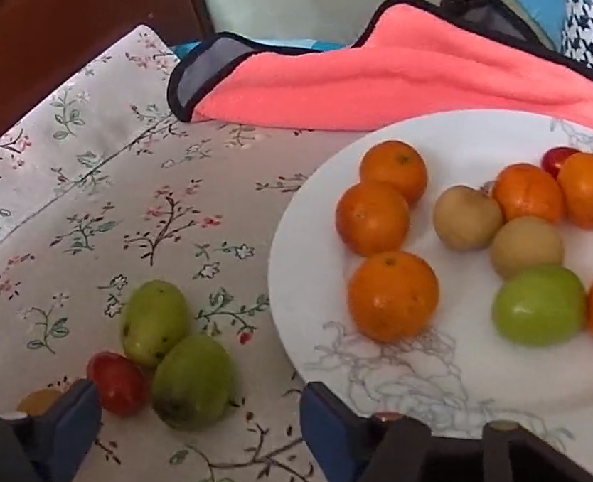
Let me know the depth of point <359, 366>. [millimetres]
182 millimetres.
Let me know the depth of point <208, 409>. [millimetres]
174 millimetres.
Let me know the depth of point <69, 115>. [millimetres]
341 millimetres.
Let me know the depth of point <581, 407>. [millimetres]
157 millimetres.
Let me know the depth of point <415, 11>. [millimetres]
304 millimetres.
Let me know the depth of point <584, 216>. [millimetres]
205 millimetres.
